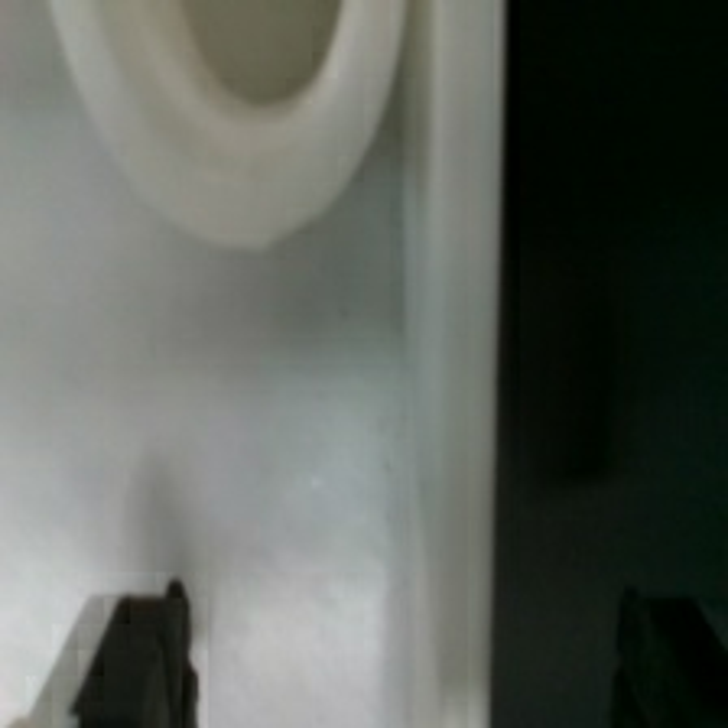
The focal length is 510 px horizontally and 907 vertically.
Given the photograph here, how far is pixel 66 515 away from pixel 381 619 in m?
0.062

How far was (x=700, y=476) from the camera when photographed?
109 mm

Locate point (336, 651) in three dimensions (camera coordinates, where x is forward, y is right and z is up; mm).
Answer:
(107, -7, -34)

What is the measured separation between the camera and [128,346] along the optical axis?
0.092 meters

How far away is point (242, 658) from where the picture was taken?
0.106 m

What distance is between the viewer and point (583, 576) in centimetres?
11.1

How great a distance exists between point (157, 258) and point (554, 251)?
7.2 cm

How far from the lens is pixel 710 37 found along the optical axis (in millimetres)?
91

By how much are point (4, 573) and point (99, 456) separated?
0.023 metres

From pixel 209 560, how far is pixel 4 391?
3.9 cm

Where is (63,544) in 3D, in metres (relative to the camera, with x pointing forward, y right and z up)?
(0.097, -0.058, -0.020)

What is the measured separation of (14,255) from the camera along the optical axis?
0.087m

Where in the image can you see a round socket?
(245,99)

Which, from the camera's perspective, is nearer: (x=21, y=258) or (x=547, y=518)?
(x=21, y=258)

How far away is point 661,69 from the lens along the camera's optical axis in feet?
0.301

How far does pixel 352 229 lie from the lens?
91 millimetres

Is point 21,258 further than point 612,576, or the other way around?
point 612,576
